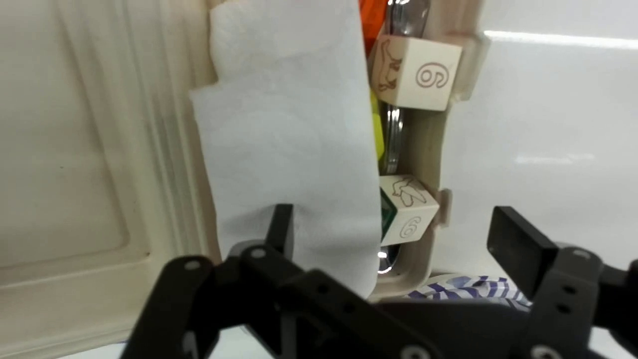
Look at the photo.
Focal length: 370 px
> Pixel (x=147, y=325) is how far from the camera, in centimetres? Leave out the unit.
8.4
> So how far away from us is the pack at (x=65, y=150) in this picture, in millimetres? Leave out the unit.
197
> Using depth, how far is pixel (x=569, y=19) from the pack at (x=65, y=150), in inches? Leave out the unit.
11.1
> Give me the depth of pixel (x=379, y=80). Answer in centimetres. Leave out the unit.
16.8
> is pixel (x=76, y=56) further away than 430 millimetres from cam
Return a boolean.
False
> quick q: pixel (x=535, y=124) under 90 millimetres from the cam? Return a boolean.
False
